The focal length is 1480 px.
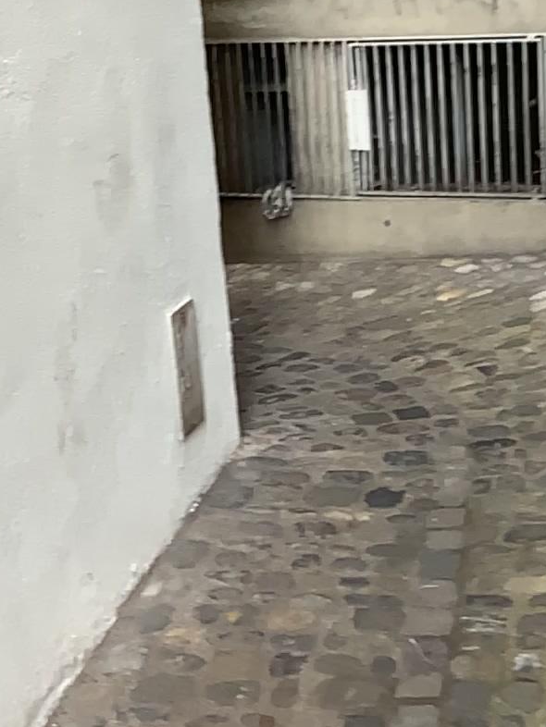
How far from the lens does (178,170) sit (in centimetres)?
338

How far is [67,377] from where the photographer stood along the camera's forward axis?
281 centimetres

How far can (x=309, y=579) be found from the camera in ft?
10.3

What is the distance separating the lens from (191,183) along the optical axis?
3492mm

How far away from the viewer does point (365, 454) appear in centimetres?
372

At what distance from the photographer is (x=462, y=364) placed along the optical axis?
4.30 metres

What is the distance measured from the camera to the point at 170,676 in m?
2.82

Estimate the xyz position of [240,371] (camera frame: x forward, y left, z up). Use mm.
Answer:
(4416, 96, -22)

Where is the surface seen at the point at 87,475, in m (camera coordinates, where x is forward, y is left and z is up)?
(2.91, 0.36, -0.21)

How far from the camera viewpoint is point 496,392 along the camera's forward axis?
4048 mm

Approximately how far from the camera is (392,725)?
262cm
